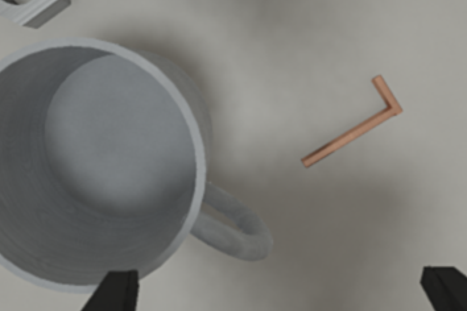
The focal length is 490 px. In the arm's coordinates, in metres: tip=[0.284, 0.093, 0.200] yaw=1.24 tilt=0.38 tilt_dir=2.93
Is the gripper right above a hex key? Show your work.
Hex key: at (362, 127)
Where the gripper would land: (258, 193)
Offset right in the picture ≈ 0.052 m
Offset up in the picture ≈ 0.035 m
Picture right, in the arm's axes = (cos(yaw), sin(yaw)) = (cos(1.24), sin(1.24)) = (0.325, 0.946)
Picture up, in the arm's axes = (-sin(yaw), cos(yaw)) = (-0.946, 0.325)
Move = offset right · picture right + offset up · picture up = 0.052 · (0.325, 0.946) + 0.035 · (-0.946, 0.325) = (-0.016, 0.061) m
Target = tip + move = (0.284, 0.093) + (-0.016, 0.061) = (0.268, 0.154) m
Length of the move = √((-0.016)² + 0.061²) = 0.063 m
Lined up (within 0.02 m)? 0.063 ≥ 0.02, so no
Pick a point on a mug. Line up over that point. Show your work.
Mug: at (90, 165)
Where the gripper would land: (258, 193)
Offset right in the picture ≈ -0.087 m
Offset up in the picture ≈ 0.017 m
Picture right, in the arm's axes = (cos(yaw), sin(yaw)) = (cos(1.24), sin(1.24)) = (0.325, 0.946)
Picture up, in the arm's axes = (-sin(yaw), cos(yaw)) = (-0.946, 0.325)
Move = offset right · picture right + offset up · picture up = -0.087 · (0.325, 0.946) + 0.017 · (-0.946, 0.325) = (-0.044, -0.077) m
Target = tip + move = (0.284, 0.093) + (-0.044, -0.077) = (0.240, 0.016) m
Length of the move = √((-0.044)² + (-0.077)²) = 0.089 m
Lined up before moving (within 0.02 m)? 0.089 ≥ 0.02, so no
